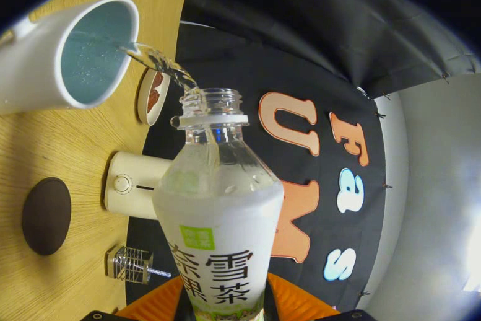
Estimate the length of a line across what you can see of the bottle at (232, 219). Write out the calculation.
True size ≈ 4.9 cm
Opposite edges: (154, 207), (276, 226)
Size in the image = √((276 - 154)² + (226 - 207)²) = 123 px
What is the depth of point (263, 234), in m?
0.079
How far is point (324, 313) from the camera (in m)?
0.075
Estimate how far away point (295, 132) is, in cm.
71.4
